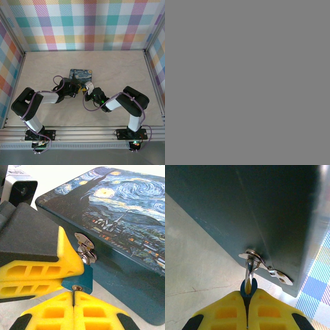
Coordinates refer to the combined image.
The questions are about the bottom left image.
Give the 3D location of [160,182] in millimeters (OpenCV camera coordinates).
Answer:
(87, -73, 158)

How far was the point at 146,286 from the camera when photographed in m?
0.099

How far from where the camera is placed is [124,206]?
0.429 ft

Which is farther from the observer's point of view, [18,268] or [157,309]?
[157,309]

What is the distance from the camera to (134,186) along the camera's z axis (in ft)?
0.511

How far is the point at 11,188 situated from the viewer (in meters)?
0.119

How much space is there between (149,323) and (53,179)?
0.393m

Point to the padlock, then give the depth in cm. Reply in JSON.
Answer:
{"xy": [85, 275], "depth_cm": 10.9}

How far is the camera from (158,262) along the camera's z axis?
0.283 feet

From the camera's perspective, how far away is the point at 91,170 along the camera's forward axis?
201 millimetres

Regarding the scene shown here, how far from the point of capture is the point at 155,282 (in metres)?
0.090

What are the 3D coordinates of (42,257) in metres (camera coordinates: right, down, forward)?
(-0.022, 0.006, 0.071)

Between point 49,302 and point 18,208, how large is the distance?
2.50 inches

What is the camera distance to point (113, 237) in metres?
0.103

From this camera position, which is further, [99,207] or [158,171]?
[158,171]

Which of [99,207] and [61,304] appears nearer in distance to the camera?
[61,304]

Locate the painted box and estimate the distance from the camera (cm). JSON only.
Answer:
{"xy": [128, 210], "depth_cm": 12.6}

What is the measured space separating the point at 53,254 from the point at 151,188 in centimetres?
13.5
